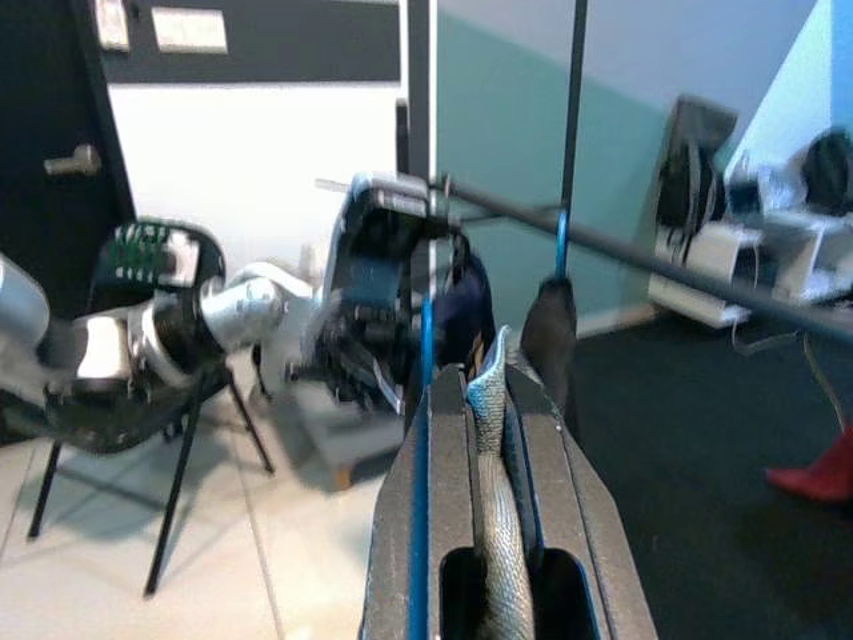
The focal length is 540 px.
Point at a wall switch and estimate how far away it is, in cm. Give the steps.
Pixel: (181, 30)
Endpoints: (155, 30), (224, 30)
Span in pixels = 224 - 155 = 69 px
Actual span ≈ 14.6 cm
Depth = focal length × actual span / span in pixels = 540 × 14.6 / 69 = 114.3 cm
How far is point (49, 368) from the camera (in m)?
0.372
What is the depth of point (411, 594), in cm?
6.1
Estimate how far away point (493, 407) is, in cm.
8.9
